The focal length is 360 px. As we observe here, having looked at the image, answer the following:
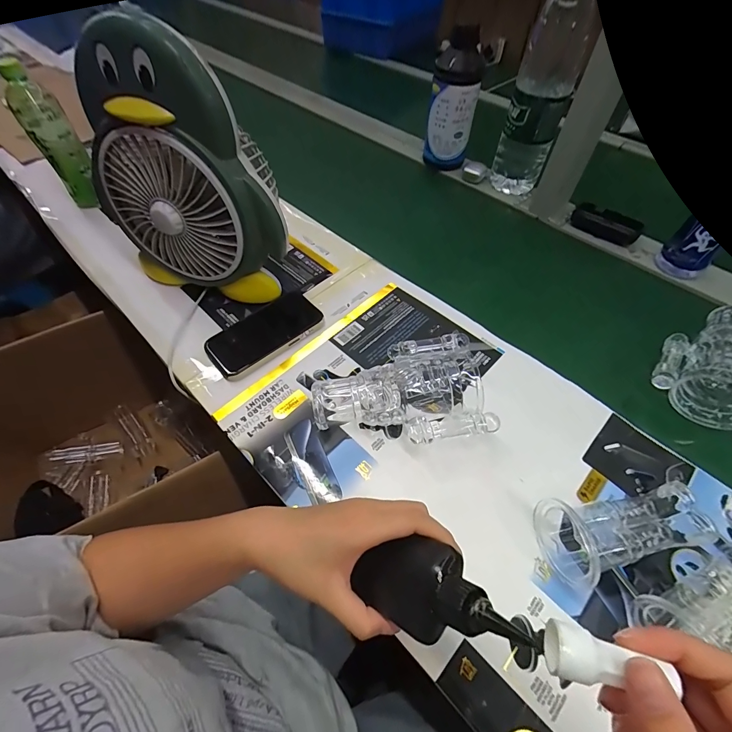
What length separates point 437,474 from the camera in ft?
1.27

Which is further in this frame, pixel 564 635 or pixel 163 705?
pixel 163 705

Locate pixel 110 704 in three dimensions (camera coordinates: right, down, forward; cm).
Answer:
(-14.3, 18.9, 20.1)

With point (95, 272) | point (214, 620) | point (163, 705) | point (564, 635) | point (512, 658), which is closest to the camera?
point (564, 635)

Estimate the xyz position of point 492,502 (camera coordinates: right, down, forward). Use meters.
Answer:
(0.130, 0.141, 0.371)

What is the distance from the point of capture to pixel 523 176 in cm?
68.1

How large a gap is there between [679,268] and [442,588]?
0.63 meters

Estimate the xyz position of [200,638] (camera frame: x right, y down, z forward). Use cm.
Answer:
(-17.8, 29.3, 38.8)

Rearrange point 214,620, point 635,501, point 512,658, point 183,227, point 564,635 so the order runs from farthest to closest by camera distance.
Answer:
1. point 183,227
2. point 214,620
3. point 635,501
4. point 512,658
5. point 564,635

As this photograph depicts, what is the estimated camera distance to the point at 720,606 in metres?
0.31

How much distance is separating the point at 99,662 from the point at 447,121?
2.668 feet

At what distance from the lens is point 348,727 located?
37.1 centimetres

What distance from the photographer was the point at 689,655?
152mm

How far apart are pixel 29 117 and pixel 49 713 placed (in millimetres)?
796

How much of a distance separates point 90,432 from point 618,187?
1.38 metres

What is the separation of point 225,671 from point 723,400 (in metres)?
0.61

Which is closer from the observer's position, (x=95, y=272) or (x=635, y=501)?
(x=635, y=501)

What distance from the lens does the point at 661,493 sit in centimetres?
33.8

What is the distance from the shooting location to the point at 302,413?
0.42 m

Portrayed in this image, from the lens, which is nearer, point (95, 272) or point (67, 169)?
point (95, 272)

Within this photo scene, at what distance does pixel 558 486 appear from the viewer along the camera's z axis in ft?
1.24

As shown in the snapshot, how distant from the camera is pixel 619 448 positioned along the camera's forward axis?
15.70 inches

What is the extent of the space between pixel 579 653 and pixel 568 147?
628 millimetres
